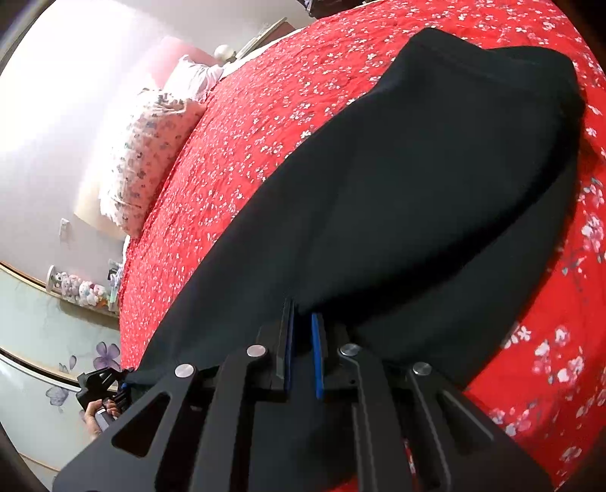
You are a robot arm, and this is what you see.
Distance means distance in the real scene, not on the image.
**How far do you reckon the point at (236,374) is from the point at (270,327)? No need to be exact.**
3 cm

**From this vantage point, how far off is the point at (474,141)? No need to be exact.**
8 cm

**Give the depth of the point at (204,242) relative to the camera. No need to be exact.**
29 cm

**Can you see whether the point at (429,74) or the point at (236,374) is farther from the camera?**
the point at (429,74)

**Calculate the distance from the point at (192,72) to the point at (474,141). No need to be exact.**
155 cm

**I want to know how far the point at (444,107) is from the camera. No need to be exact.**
10 cm

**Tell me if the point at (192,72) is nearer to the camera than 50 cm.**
no

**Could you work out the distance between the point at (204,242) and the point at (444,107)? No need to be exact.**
30 cm

